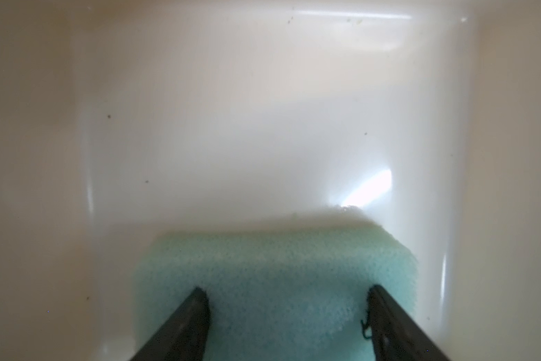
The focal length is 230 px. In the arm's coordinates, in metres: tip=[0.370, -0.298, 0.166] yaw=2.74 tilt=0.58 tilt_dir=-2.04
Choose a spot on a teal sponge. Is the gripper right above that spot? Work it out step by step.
Teal sponge: at (286, 284)
Where the gripper would land: (289, 297)
Offset right in the image ≈ -0.001 m
Offset up in the image ≈ 0.007 m
Image right, in the arm's axes = (cos(yaw), sin(yaw)) = (cos(2.74), sin(2.74)) = (-0.920, 0.391)
Image up, in the arm's axes = (-sin(yaw), cos(yaw)) = (-0.391, -0.920)
Move = offset right × image right + offset up × image up = -0.001 × (-0.920, 0.391) + 0.007 × (-0.391, -0.920) = (-0.002, -0.007) m
New position = tip + move = (0.370, -0.298) + (-0.002, -0.007) = (0.368, -0.305) m
Distance to move = √((-0.002)² + (-0.007)²) = 0.007 m
Lined up (within 0.02 m)? 0.007 < 0.02, so yes
